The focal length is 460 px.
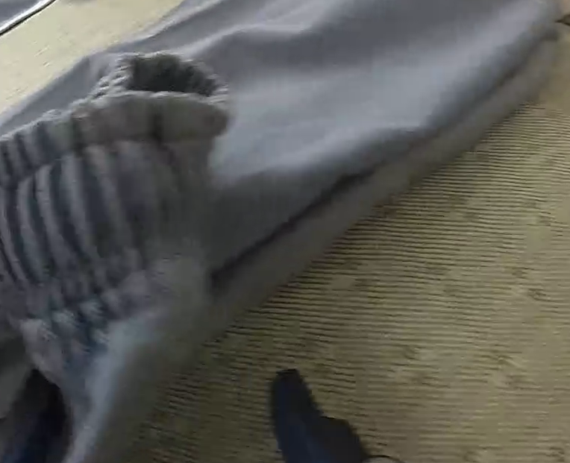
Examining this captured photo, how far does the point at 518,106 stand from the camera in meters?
0.162

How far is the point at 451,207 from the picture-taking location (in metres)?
0.139

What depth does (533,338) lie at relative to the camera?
10.9cm

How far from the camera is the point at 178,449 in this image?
0.352 feet

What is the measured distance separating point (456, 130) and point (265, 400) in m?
0.114

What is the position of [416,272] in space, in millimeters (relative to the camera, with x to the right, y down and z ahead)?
(38, 11, 128)

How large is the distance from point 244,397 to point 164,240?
0.050 meters

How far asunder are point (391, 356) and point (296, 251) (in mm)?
43

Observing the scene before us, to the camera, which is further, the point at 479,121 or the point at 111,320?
the point at 479,121

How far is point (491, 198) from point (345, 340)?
0.220ft

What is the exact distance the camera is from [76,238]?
8.3 centimetres

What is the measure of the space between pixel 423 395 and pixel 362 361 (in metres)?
0.019

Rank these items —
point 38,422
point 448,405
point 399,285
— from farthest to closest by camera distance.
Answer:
point 399,285
point 448,405
point 38,422

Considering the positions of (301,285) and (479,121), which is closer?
(301,285)

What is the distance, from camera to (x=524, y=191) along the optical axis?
0.137 meters

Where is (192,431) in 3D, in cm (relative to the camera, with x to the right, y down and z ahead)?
(-2.2, 5.2, 11.0)

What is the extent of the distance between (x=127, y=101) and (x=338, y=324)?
0.078m

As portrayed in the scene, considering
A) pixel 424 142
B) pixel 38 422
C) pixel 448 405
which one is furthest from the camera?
pixel 424 142

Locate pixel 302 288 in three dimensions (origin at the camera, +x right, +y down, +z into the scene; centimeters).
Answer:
(0.5, 1.6, 13.2)

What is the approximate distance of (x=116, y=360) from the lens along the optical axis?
3.30 inches

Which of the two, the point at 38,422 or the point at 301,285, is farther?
the point at 301,285

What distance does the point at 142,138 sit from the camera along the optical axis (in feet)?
0.283

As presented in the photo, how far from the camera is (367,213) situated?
146 mm
